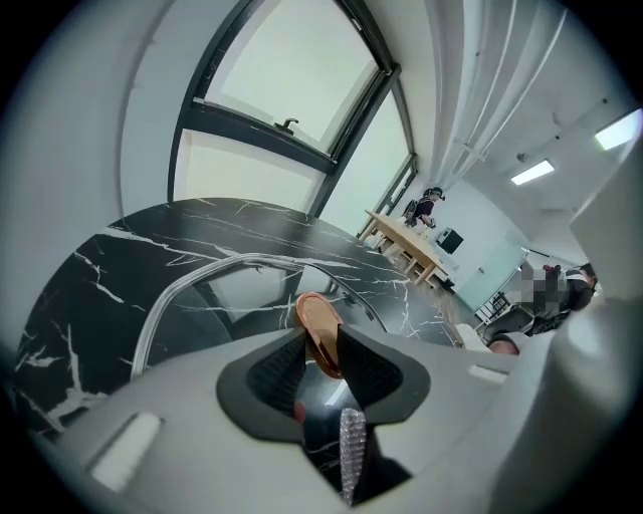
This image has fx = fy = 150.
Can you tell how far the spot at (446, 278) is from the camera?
312.1 cm
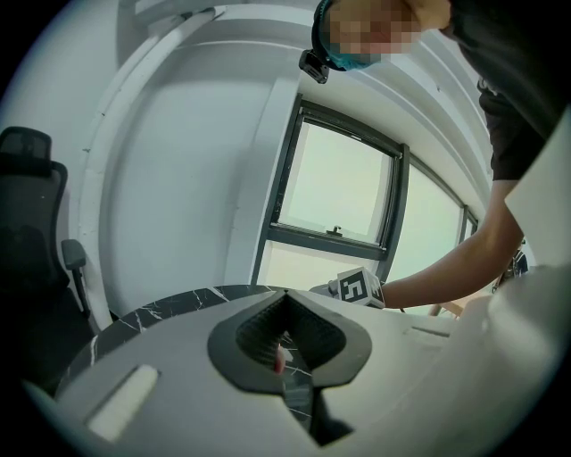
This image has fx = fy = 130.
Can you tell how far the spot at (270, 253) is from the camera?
83.5 cm
